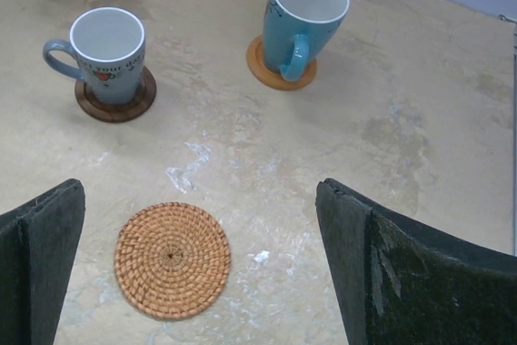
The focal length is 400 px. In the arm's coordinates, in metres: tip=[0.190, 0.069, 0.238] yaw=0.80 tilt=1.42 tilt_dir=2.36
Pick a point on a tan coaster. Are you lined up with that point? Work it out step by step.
Tan coaster: at (172, 253)
Where the gripper would land, going straight down: (178, 292)
Gap right in the image ≈ -0.007 m
Gap up in the image ≈ 0.035 m
Image right, in the arm's axes = (cos(yaw), sin(yaw)) = (cos(0.80), sin(0.80)) = (0.697, 0.717)
Image up, in the arm's axes = (-sin(yaw), cos(yaw)) = (-0.717, 0.697)
Move = gap right × image right + gap up × image up = -0.007 × (0.697, 0.717) + 0.035 × (-0.717, 0.697) = (-0.030, 0.019) m
New position = tip + move = (0.190, 0.069) + (-0.030, 0.019) = (0.160, 0.088) m
Distance to move = √((-0.030)² + 0.019²) = 0.036 m
Lined up (within 0.02 m)? 0.036 ≥ 0.02, so no
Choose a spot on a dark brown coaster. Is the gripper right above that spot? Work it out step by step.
Dark brown coaster: at (107, 112)
Where the gripper would land, going straight down: (178, 292)
Gap right in the image ≈ -0.082 m
Gap up in the image ≈ 0.182 m
Image right, in the arm's axes = (cos(yaw), sin(yaw)) = (cos(0.80), sin(0.80)) = (0.697, 0.717)
Image up, in the arm's axes = (-sin(yaw), cos(yaw)) = (-0.717, 0.697)
Move = gap right × image right + gap up × image up = -0.082 × (0.697, 0.717) + 0.182 × (-0.717, 0.697) = (-0.188, 0.068) m
New position = tip + move = (0.190, 0.069) + (-0.188, 0.068) = (0.002, 0.137) m
Distance to move = √((-0.188)² + 0.068²) = 0.200 m
Lined up (within 0.02 m)? 0.200 ≥ 0.02, so no
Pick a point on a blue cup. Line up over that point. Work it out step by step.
Blue cup: at (308, 6)
Where the gripper would land, going straight down: (178, 292)
Gap right in the image ≈ 0.134 m
Gap up in the image ≈ 0.294 m
Image right, in the arm's axes = (cos(yaw), sin(yaw)) = (cos(0.80), sin(0.80)) = (0.697, 0.717)
Image up, in the arm's axes = (-sin(yaw), cos(yaw)) = (-0.717, 0.697)
Move = gap right × image right + gap up × image up = 0.134 × (0.697, 0.717) + 0.294 × (-0.717, 0.697) = (-0.117, 0.301) m
New position = tip + move = (0.190, 0.069) + (-0.117, 0.301) = (0.073, 0.370) m
Distance to move = √((-0.117)² + 0.301²) = 0.323 m
Lined up already (within 0.02 m)? 0.323 ≥ 0.02, so no
